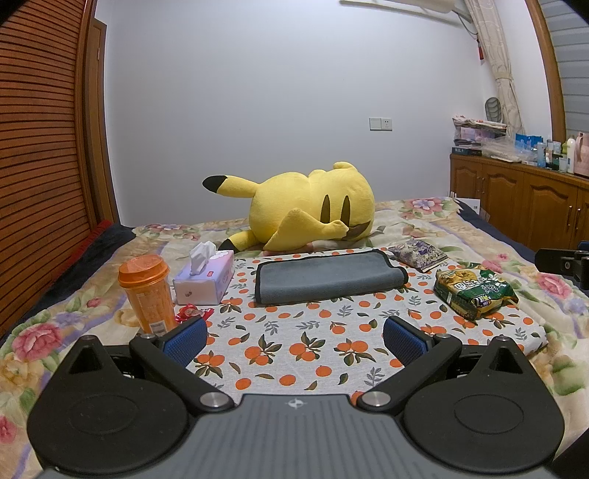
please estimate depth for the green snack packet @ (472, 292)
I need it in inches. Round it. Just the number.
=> 16
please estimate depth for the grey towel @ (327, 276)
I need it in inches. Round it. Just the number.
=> 22
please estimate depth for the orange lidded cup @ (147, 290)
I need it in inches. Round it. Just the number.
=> 14
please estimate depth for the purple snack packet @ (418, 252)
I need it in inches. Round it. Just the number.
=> 24
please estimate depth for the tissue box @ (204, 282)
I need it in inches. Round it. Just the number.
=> 20
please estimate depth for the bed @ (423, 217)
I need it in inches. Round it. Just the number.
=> 41
